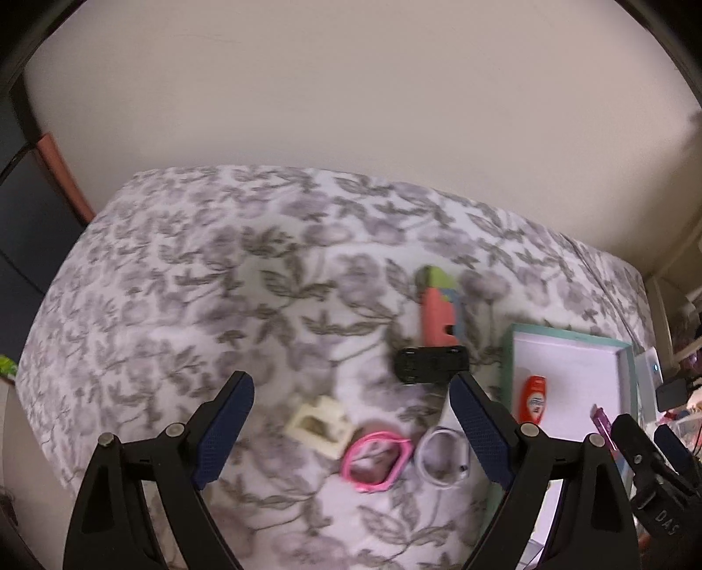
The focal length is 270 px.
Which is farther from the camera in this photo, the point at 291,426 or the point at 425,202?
the point at 425,202

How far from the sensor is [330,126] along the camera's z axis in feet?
1.203

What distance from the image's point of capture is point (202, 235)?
364mm

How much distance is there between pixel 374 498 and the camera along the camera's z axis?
0.198 metres

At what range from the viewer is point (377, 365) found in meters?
0.262

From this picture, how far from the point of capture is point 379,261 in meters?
0.323

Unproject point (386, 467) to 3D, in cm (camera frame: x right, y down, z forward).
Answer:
(3.4, 15.2, 21.3)

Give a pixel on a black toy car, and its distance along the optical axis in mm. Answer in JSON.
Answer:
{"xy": [432, 365], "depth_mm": 237}

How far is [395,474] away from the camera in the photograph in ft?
0.630

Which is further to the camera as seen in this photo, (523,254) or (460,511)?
(523,254)

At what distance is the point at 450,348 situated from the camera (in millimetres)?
239

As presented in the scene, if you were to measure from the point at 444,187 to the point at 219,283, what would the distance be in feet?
1.203

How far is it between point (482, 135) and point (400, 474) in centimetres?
43.5

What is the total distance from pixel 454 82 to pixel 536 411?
1.337 ft

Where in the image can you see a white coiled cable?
[443, 456]

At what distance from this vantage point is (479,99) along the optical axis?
0.259m

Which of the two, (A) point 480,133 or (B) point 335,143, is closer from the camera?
(A) point 480,133

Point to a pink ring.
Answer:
[377, 460]

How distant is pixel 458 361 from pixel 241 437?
0.733ft

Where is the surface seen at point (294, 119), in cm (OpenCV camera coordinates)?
(-9.3, -30.4, 36.9)
